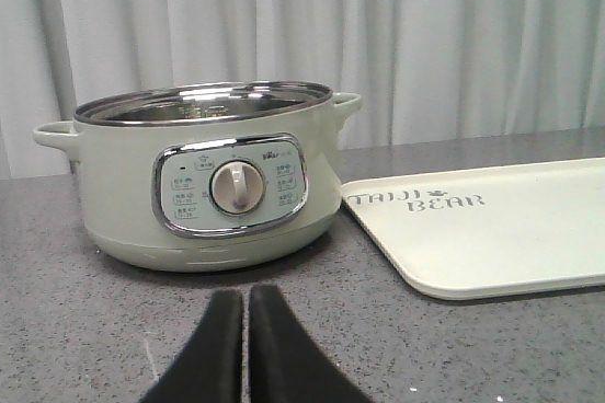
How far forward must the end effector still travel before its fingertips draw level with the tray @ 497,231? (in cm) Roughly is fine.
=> That'd be 33 cm.
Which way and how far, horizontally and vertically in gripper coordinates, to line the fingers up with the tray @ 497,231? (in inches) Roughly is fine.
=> Shift 9 in right and 6 in down.
